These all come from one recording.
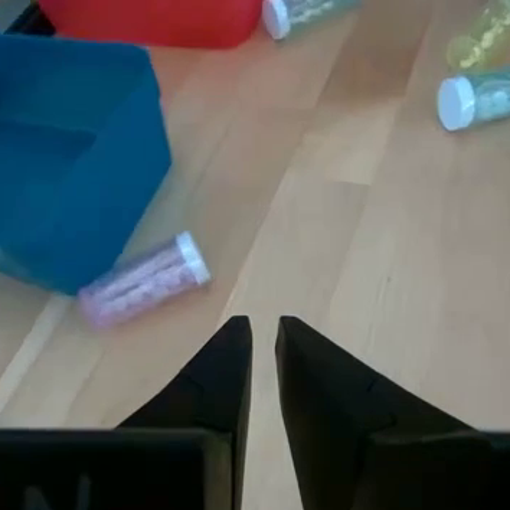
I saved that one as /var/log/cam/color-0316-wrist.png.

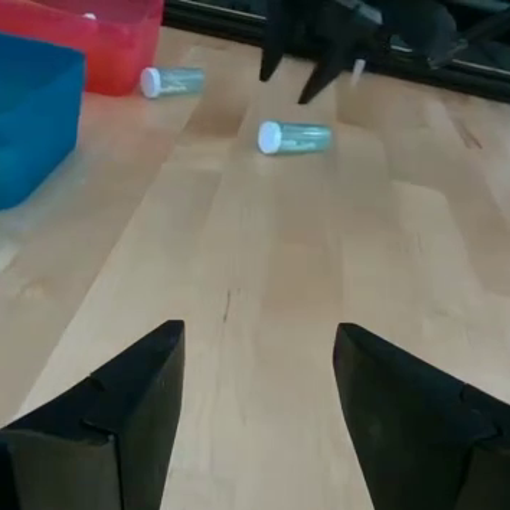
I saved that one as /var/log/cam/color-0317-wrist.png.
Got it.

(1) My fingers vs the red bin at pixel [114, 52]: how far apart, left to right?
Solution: From here, 0.106 m left.
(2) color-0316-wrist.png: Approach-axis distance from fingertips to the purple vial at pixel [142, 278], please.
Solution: Estimated 0.109 m.
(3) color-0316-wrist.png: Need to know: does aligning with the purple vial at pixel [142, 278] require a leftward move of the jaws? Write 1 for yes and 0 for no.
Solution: 1
